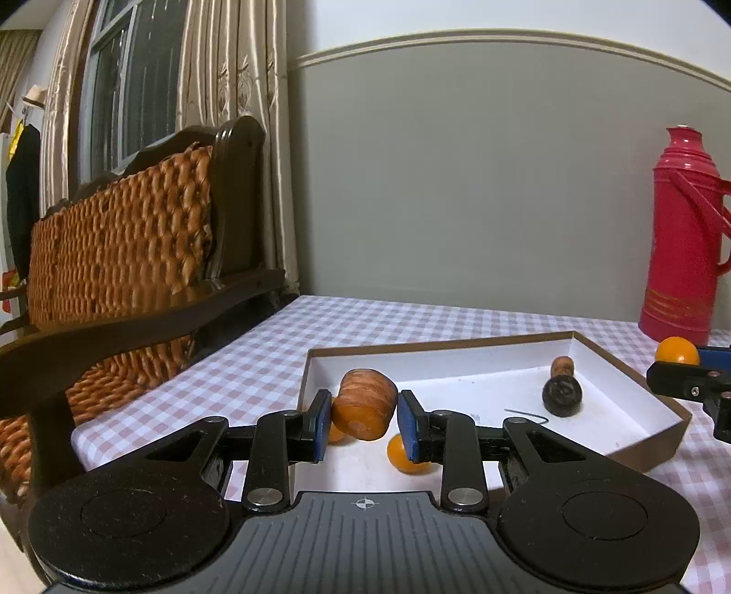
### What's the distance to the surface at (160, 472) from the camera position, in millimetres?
The camera is 61 millimetres from the surface at (160, 472).

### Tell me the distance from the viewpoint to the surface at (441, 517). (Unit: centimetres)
5.5 centimetres.

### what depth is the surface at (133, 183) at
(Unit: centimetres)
The depth is 66.4 centimetres.

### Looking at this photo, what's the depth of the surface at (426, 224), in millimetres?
I'd say 636 millimetres.

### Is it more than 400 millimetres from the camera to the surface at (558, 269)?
Yes.

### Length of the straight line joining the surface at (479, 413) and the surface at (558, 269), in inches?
That's roughly 15.9 inches.

